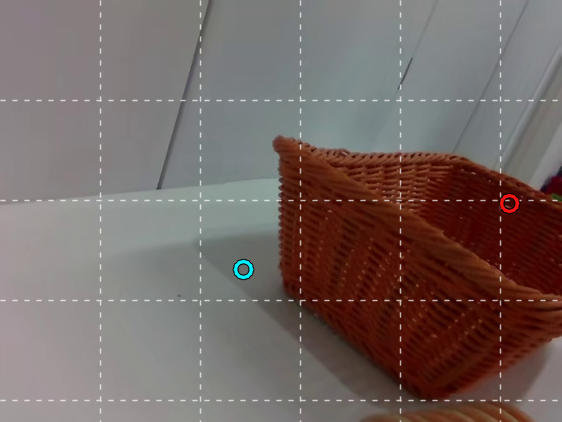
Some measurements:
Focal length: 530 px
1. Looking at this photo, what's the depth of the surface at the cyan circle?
About 37.8 centimetres
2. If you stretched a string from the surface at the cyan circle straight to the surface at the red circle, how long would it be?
About 27.2 centimetres
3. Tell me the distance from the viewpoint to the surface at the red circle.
About 49.9 centimetres
